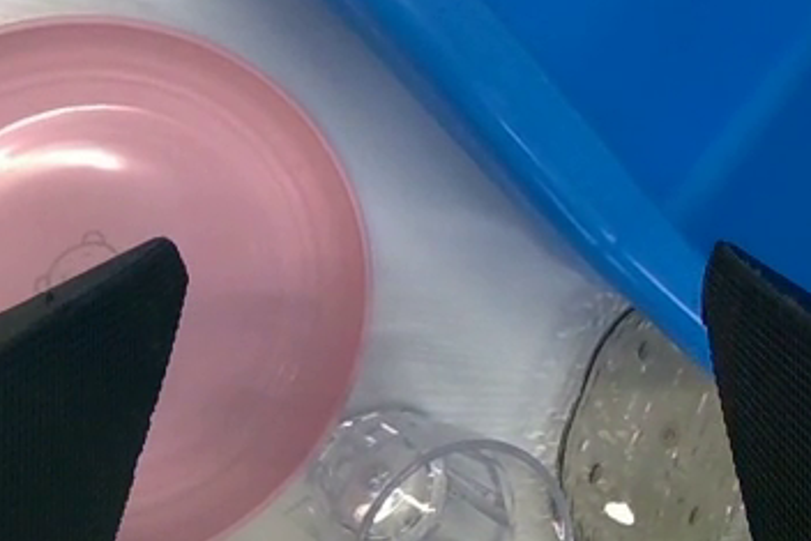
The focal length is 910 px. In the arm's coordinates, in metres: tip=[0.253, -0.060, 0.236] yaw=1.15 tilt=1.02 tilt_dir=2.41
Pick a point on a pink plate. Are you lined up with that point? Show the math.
Pink plate: pixel (38, 146)
Going straight down, the gripper lands at: (208, 231)
Error right in the picture ≈ -0.061 m
Error up in the picture ≈ 0.031 m
Picture right, in the arm's axes = (cos(yaw), sin(yaw)) = (cos(1.15), sin(1.15)) = (0.408, 0.913)
Picture up, in the arm's axes = (-sin(yaw), cos(yaw)) = (-0.913, 0.408)
Move = error right · picture right + error up · picture up = -0.061 · (0.408, 0.913) + 0.031 · (-0.913, 0.408) = (-0.053, -0.043) m
Target = tip + move = (0.253, -0.060) + (-0.053, -0.043) = (0.200, -0.103) m
Length of the move = √((-0.053)² + (-0.043)²) = 0.068 m
Lined up (within 0.02 m)? 0.068 ≥ 0.02, so no
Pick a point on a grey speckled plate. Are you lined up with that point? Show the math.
Grey speckled plate: pixel (650, 484)
Going straight down, the gripper lands at: (208, 231)
Error right in the picture ≈ 0.212 m
Error up in the picture ≈ -0.123 m
Picture right, in the arm's axes = (cos(yaw), sin(yaw)) = (cos(1.15), sin(1.15)) = (0.408, 0.913)
Picture up, in the arm's axes = (-sin(yaw), cos(yaw)) = (-0.913, 0.408)
Move = error right · picture right + error up · picture up = 0.212 · (0.408, 0.913) + (-0.123) · (-0.913, 0.408) = (0.199, 0.143) m
Target = tip + move = (0.253, -0.060) + (0.199, 0.143) = (0.452, 0.083) m
Length of the move = √(0.199² + 0.143²) = 0.245 m
Lined up (within 0.02 m)? 0.245 ≥ 0.02, so no
